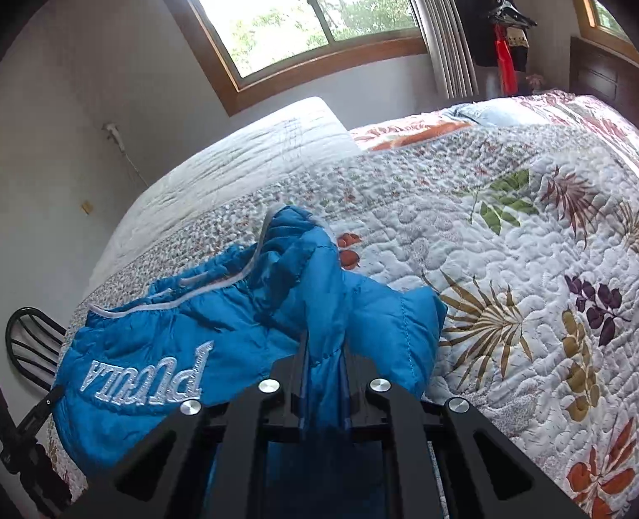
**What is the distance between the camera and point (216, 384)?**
154 mm from the camera.

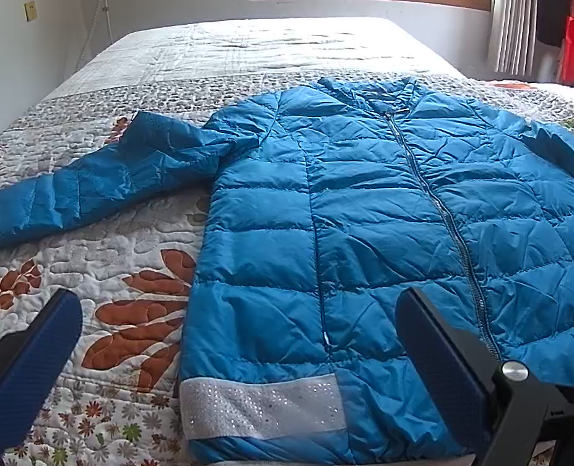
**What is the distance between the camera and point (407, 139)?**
482 mm from the camera.

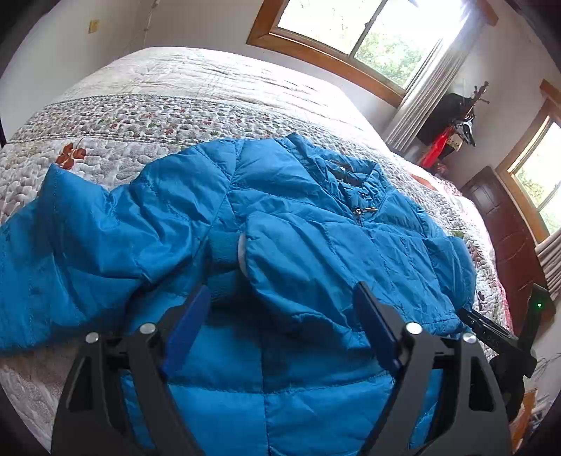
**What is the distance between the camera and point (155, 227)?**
149 mm from the camera.

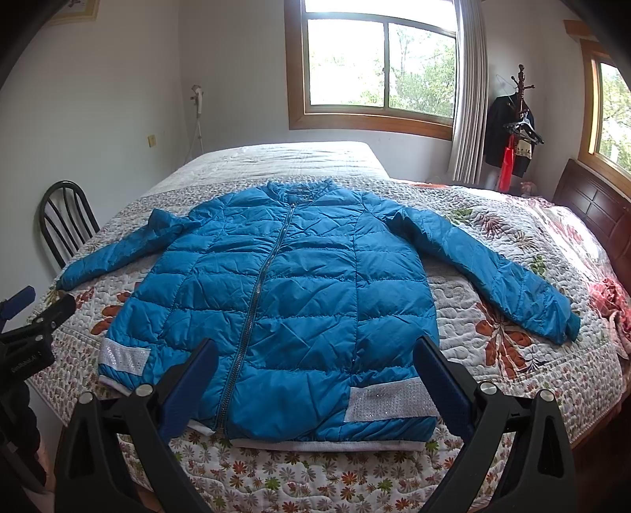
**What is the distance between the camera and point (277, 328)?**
268 mm from the camera.

